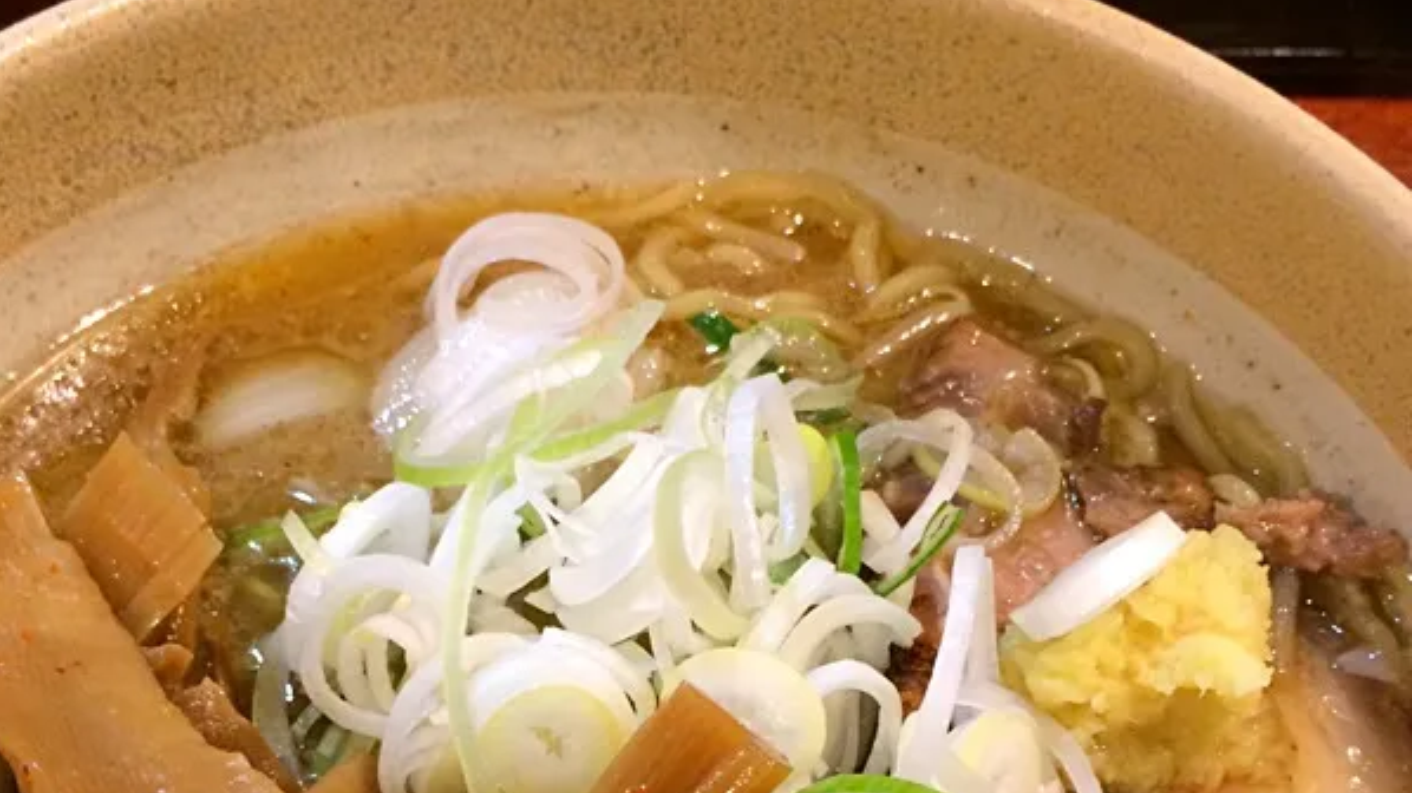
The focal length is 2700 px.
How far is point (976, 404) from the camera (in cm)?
35.8
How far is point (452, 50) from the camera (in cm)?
38.0
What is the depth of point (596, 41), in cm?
38.1
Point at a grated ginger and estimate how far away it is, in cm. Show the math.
Location: (1167, 673)
Endpoints: (1082, 742), (1269, 588)
Size in the image = √((1269 − 1082)² + (742 − 588)²) = 242 px
Actual size ≈ 2.9 cm
Distance = focal length × actual size ÷ size in the image = 2700 × 2.9 ÷ 242 = 32.4 cm
